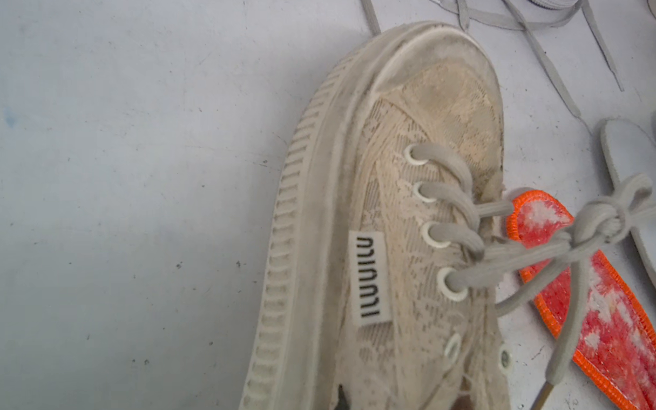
From the viewpoint of this photo, the spot at (x=111, y=360) is 13.8 cm away.
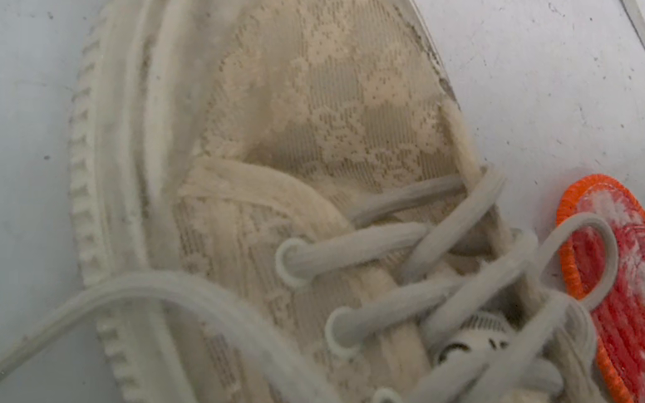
From the viewpoint of this photo, the spot at (x=212, y=100) is 12.7 cm away.
